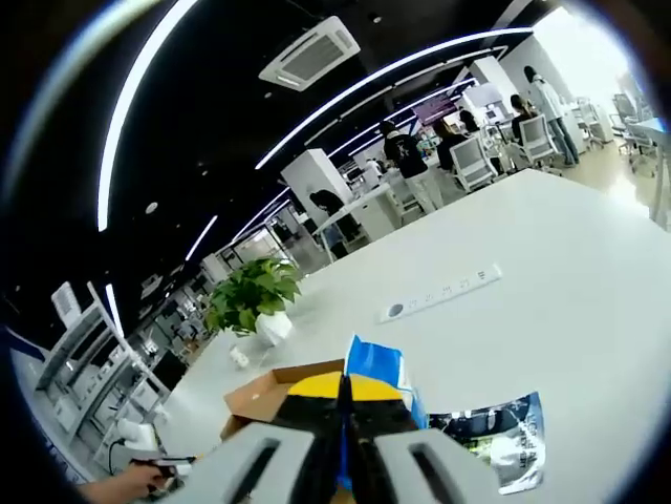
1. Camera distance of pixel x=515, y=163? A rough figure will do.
2.3 m
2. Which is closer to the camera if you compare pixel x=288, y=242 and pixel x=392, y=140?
pixel x=392, y=140
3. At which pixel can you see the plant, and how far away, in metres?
x=252, y=299, 0.7 m
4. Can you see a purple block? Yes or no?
no
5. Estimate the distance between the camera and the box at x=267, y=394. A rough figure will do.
0.4 m
